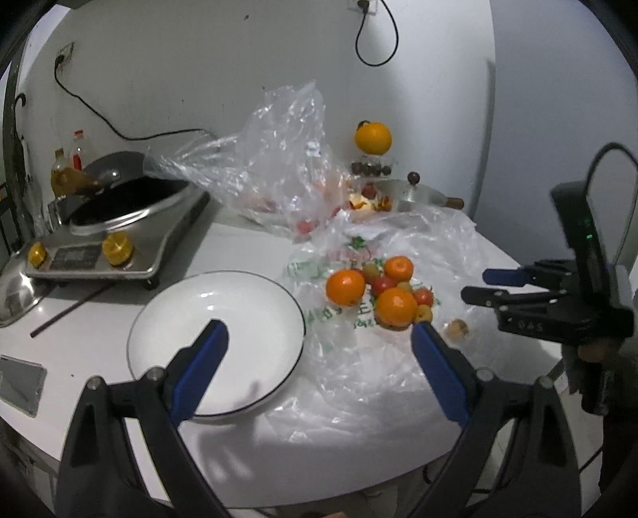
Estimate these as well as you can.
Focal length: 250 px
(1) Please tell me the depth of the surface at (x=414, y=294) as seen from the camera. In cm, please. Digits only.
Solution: 27.6
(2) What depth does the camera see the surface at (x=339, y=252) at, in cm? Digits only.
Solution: 34.2
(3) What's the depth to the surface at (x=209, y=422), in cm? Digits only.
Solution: 15.1
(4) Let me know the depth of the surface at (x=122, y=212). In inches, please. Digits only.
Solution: 11.3
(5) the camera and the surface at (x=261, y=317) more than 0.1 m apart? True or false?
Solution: True
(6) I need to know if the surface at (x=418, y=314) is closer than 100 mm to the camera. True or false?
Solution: False
